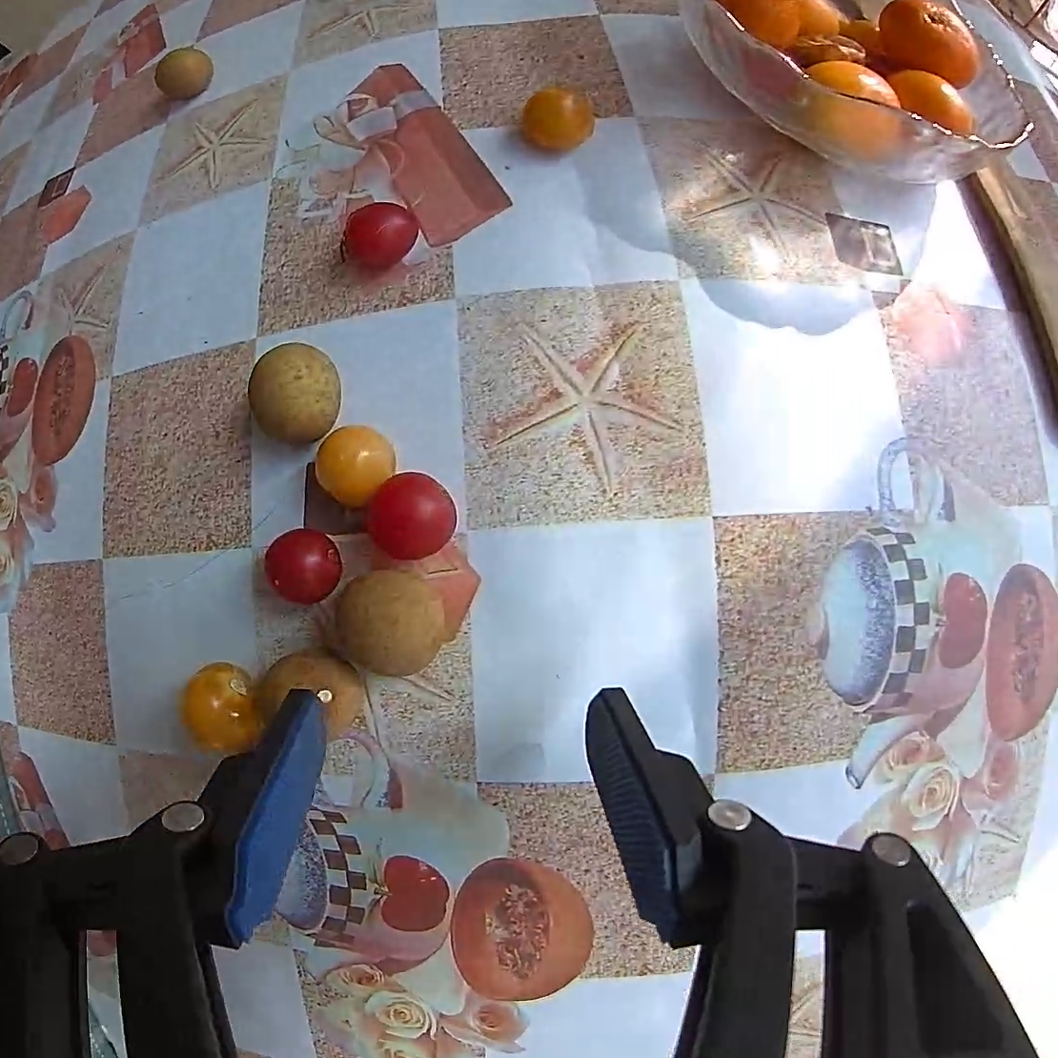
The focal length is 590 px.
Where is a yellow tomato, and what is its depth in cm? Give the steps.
Pixel: (354, 461)
Edge pixels: (327, 492), (380, 433)
Size in pixels = sqrt((380 - 327)^2 + (492 - 433)^2) = 79 px
Actual size ≈ 2.0 cm
Distance from the camera = focal length * actual size / size in pixels = 590 * 2.0 / 79 = 14.9 cm
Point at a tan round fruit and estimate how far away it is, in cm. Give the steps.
Pixel: (391, 620)
Edge pixels: (335, 622), (444, 622)
Size in pixels = 444 - 335 = 109 px
Actual size ≈ 2.6 cm
Distance from the camera = focal length * actual size / size in pixels = 590 * 2.6 / 109 = 14.1 cm
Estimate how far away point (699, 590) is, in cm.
13.7
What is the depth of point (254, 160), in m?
0.173
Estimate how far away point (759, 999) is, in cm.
4.0
